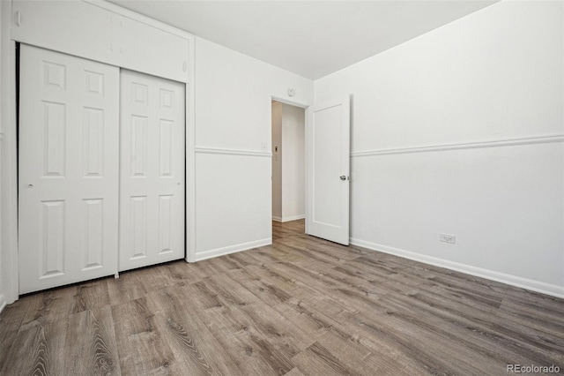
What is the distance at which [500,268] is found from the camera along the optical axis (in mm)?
2137

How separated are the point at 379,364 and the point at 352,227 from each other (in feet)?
7.39

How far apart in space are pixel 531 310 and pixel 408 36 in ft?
9.10

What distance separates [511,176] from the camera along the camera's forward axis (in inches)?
81.9

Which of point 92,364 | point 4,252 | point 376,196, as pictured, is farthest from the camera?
point 376,196

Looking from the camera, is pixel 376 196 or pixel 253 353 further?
pixel 376 196

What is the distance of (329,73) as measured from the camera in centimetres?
359

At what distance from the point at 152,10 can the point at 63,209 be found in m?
1.96

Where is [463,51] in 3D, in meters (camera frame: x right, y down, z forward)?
(1.79, -1.34, 2.33)

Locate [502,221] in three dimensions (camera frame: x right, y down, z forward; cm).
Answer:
(198, 30, 212)

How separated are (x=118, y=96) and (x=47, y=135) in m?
0.63

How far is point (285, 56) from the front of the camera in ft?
10.2

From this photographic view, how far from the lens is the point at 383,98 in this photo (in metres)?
2.98

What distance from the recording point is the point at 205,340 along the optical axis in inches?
53.2

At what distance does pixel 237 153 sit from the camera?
298cm

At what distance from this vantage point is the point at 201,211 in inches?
106

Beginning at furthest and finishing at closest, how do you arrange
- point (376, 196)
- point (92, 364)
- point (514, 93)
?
point (376, 196) → point (514, 93) → point (92, 364)

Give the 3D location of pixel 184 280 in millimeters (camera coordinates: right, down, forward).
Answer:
(-889, 841, 2156)

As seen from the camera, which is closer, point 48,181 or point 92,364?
point 92,364

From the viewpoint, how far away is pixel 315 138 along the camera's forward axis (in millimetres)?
3740

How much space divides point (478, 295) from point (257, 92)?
3.13m

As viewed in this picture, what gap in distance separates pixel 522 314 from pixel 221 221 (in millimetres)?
2724

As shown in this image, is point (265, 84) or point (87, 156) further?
point (265, 84)
